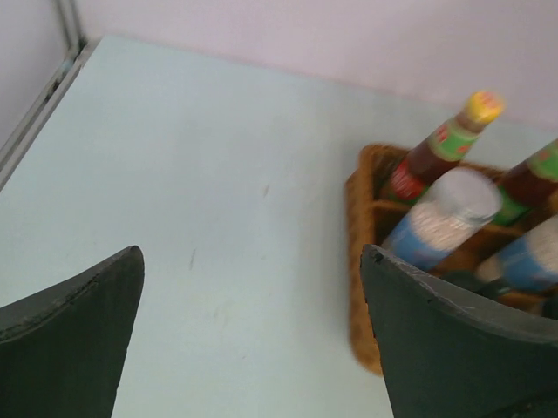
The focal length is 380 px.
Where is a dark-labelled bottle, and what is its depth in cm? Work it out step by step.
Location: (434, 157)
Edges: (389, 198), (500, 97)
Apparent size = sqrt((500 - 389)**2 + (198 - 97)**2) = 150 px
True size ~ 16.1 cm
Depth = focal length * true size / apparent size = 380 * 16.1 / 150 = 40.8 cm
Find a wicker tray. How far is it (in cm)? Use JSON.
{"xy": [375, 213], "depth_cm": 45.5}
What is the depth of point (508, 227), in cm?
45.8
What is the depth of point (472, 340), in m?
0.073
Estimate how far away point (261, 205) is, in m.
0.494
